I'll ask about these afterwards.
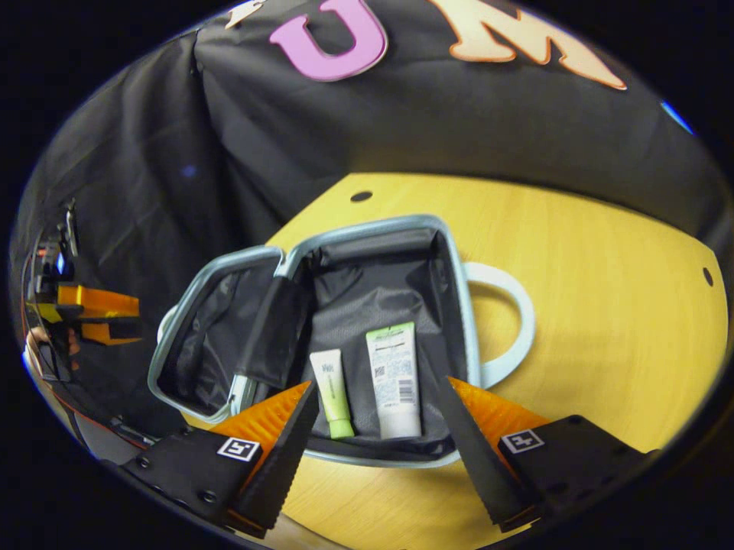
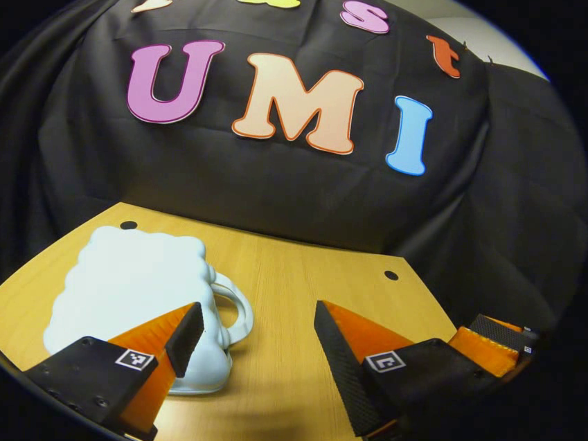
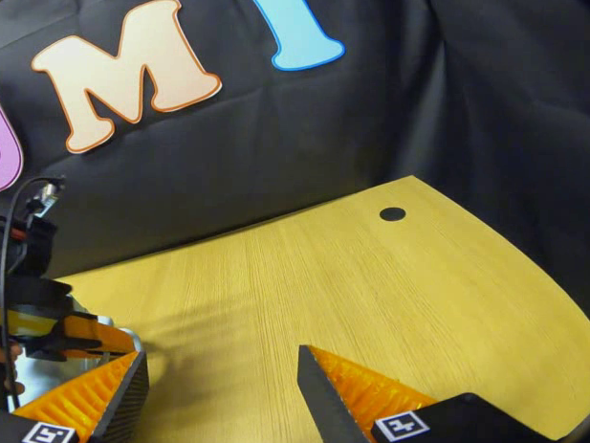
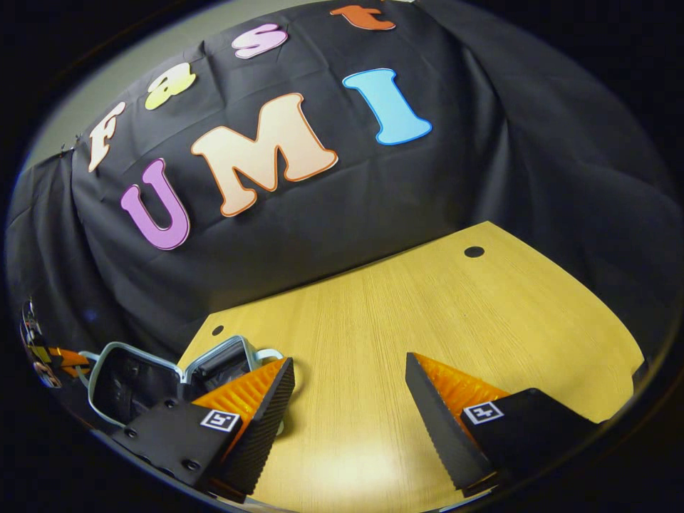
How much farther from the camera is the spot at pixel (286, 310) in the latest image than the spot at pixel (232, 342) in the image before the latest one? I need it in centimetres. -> 22.4 cm.
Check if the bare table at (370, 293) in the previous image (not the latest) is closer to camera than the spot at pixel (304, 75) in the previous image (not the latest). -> Yes.
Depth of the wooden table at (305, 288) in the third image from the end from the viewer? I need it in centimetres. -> 51.8 cm.
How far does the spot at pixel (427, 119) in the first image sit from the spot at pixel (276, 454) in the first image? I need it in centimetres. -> 55.4 cm.
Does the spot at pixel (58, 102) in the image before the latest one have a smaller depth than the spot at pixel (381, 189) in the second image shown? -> Yes.
